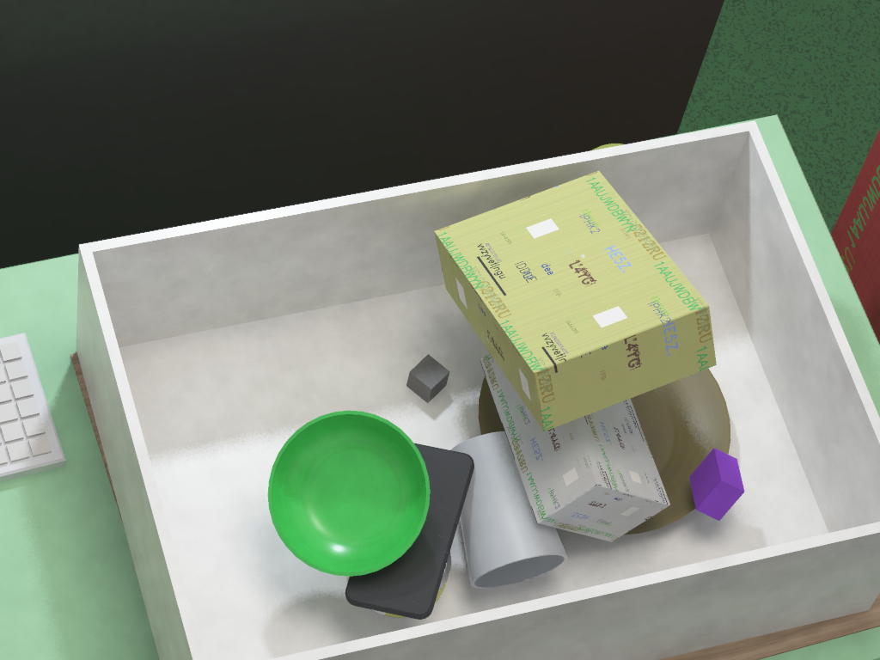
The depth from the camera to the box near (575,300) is 2.22 meters.
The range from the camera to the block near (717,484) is 2.32 meters.
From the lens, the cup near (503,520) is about 2.27 meters away.
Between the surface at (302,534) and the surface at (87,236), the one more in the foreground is the surface at (302,534).
